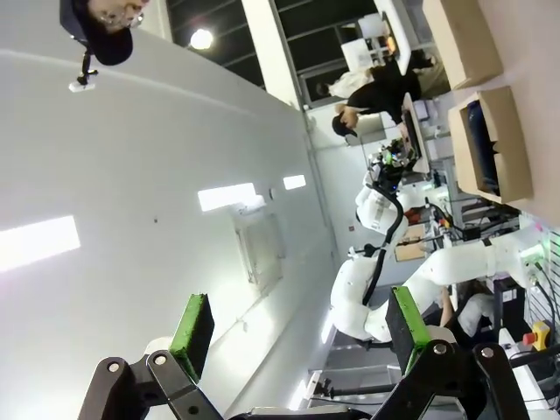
In this picture, how far from the camera is the box at [490, 145]?
[A] 1 ft
[B] 3 ft
[C] 2 ft
Answer: [C] 2 ft
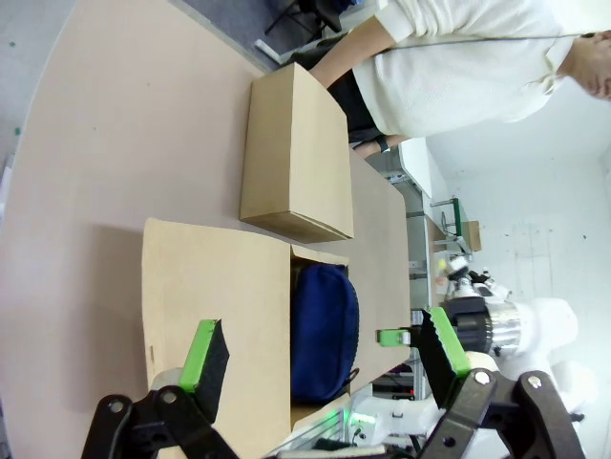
In this picture, how far from the camera is the spot at pixel [275, 14]?
[A] 3 ft
[B] 7 ft
Answer: [B] 7 ft
